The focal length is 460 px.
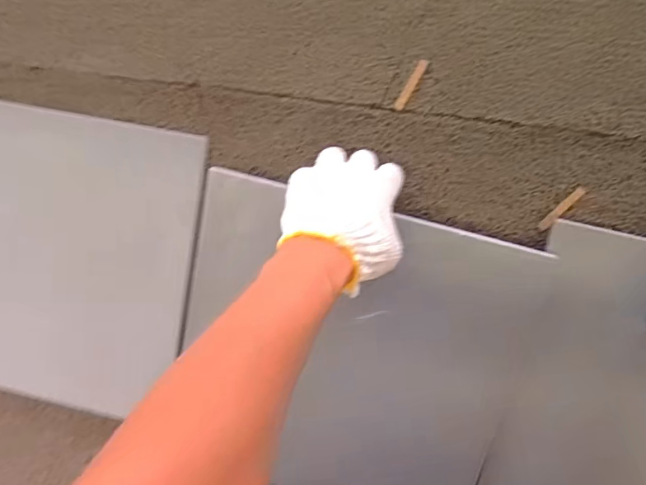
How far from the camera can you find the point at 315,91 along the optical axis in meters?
0.440

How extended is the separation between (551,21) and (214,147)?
333 mm

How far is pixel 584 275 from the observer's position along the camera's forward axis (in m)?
0.446

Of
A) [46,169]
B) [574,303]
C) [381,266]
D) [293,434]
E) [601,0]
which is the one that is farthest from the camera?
[293,434]

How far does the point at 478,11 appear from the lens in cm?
41.0

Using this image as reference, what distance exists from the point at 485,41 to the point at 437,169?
12.2 centimetres

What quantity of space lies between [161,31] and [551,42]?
1.192 ft

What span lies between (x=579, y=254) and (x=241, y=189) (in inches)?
13.19

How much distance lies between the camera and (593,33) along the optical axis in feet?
1.285

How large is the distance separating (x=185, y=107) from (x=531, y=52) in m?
0.328

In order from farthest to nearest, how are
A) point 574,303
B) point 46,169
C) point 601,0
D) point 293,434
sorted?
point 293,434, point 46,169, point 574,303, point 601,0

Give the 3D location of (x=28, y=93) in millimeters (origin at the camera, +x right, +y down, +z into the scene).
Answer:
(-303, -154, 500)

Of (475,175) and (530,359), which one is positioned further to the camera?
(530,359)

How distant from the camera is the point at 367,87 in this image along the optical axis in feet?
1.422

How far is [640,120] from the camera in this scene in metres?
0.392

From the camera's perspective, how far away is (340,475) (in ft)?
1.849

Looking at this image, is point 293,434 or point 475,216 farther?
point 293,434

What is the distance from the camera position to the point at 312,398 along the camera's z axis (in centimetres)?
59.2

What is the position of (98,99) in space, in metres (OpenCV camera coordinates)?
(-0.224, -0.143, 0.480)

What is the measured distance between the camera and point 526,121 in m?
0.408

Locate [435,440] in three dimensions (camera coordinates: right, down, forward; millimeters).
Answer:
(133, 233, 537)

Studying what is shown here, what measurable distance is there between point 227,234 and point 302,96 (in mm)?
149

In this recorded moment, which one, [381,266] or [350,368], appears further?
[350,368]
